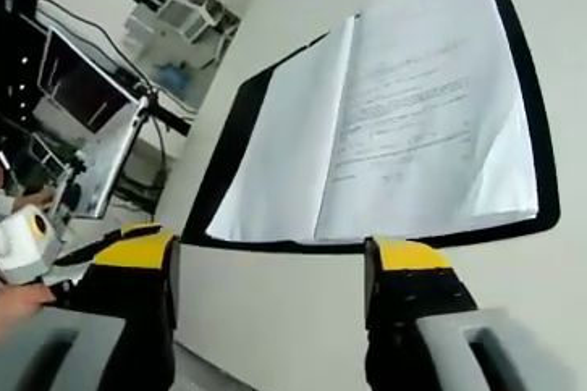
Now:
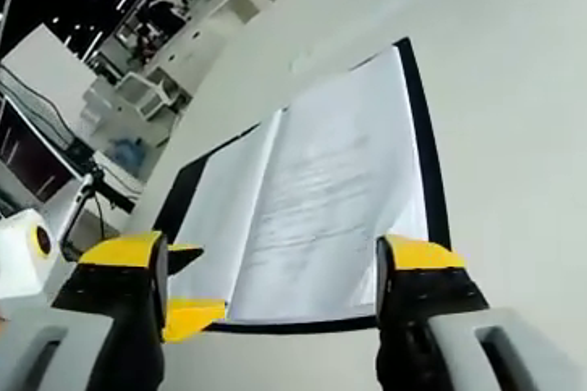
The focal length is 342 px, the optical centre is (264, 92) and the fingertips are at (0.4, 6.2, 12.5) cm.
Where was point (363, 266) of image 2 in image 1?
[473, 172]
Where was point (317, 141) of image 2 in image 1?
[400, 46]
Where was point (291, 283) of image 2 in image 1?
[388, 197]
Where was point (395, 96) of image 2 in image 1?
[480, 1]
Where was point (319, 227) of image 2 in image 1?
[414, 135]
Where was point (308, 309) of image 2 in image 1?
[411, 224]
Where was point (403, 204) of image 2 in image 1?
[508, 109]
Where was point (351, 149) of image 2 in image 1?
[440, 54]
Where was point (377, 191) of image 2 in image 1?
[476, 96]
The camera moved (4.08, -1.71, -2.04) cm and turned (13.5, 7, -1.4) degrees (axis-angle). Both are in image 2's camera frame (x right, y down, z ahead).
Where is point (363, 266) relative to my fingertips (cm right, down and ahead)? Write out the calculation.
Same point in image 1: (473, 172)
Lens distortion: too large to triangulate
Estimated depth: about 21.0 cm
Right of the camera: about 6.9 cm
Down from the camera: about 12.1 cm
From the fingertips = (right, down, depth) - fingertips = (6.9, 12.1, 21.0) - (0.4, 6.2, 12.5) = (6.5, 5.9, 8.5) cm
Would the fingertips close on that exact spot? no
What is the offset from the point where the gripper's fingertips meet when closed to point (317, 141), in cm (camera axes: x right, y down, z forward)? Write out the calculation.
Same point in image 1: (400, 46)
Lens distortion: too large to triangulate
Estimated depth: about 36.7 cm
Right of the camera = (x - centre x) * depth / focal length = (317 - 264) * 36.7 / 342 = 5.7 cm
Down from the camera = (y - centre y) * depth / focal length = (141 - 92) * 36.7 / 342 = 5.3 cm
From the fingertips = (right, down, depth) - fingertips = (5.7, 5.3, 36.7) - (0.4, 6.2, 12.5) = (5.3, -0.9, 24.2) cm
Would the fingertips close on that exact spot? no
